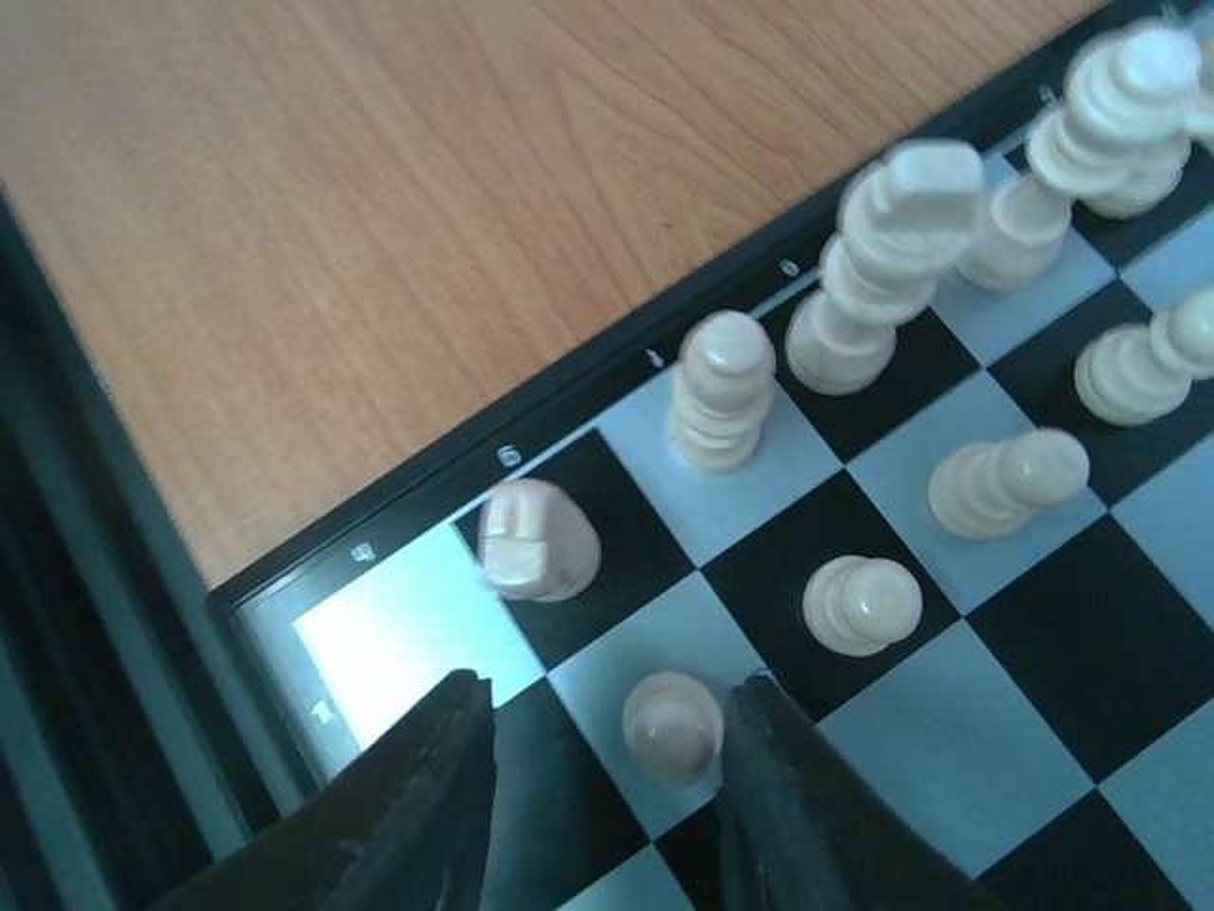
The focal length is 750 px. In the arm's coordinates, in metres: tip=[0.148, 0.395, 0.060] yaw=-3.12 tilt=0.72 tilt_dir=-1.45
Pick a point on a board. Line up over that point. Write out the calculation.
Board: pixel (1034, 729)
Going straight down, the gripper lands at: (628, 705)
Offset right in the picture ~ 0.065 m
Offset up in the picture ~ -0.003 m
Picture right, in the arm's axes = (cos(yaw), sin(yaw)) = (cos(-3.12), sin(-3.12)) = (-1.000, -0.022)
Picture up, in the arm's axes = (-sin(yaw), cos(yaw)) = (0.022, -1.000)
Move = offset right * picture right + offset up * picture up = 0.065 * (-1.000, -0.022) + (-0.003) * (0.022, -1.000) = (-0.065, 0.002) m
Goal = tip + move = (0.148, 0.395) + (-0.065, 0.002) = (0.083, 0.397) m
Distance to move = sqrt((-0.065)**2 + 0.002**2) = 0.065 m
Lined up before the move (within 0.02 m)? 0.065 >= 0.02, so no
